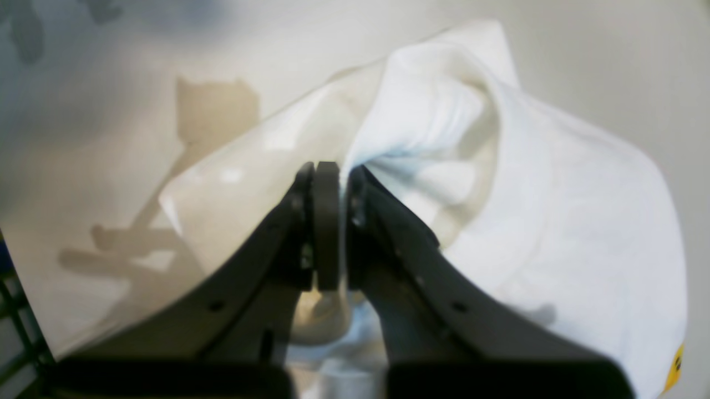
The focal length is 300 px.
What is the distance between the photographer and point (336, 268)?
0.10 m

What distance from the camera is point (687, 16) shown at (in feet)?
0.57

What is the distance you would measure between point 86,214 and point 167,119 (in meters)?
0.07

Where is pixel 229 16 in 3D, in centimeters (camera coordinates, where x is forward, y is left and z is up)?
(15.5, 6.5, 9.4)

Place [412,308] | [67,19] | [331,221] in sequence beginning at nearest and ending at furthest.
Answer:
[412,308], [331,221], [67,19]

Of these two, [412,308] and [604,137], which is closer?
[412,308]

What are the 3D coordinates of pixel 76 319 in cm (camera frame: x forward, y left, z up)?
(17.5, 16.3, -7.0)

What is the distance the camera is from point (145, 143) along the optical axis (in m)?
0.16

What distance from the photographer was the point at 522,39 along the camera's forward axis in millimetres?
167

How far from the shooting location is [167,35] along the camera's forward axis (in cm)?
15.4

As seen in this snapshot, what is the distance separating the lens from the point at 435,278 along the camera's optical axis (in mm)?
66

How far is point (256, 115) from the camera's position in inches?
6.47

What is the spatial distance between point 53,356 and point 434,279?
240 millimetres

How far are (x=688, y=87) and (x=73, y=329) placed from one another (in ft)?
1.29

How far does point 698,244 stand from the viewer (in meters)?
0.20

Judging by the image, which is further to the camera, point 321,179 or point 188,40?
point 188,40

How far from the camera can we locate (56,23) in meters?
0.15

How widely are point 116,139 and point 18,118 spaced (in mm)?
50

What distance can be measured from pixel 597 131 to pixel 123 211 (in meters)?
0.27

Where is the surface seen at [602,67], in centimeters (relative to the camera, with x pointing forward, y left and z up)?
(17.4, -14.3, 7.6)

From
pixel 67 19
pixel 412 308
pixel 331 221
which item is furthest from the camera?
pixel 67 19

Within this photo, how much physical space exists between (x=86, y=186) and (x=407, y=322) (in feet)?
0.61
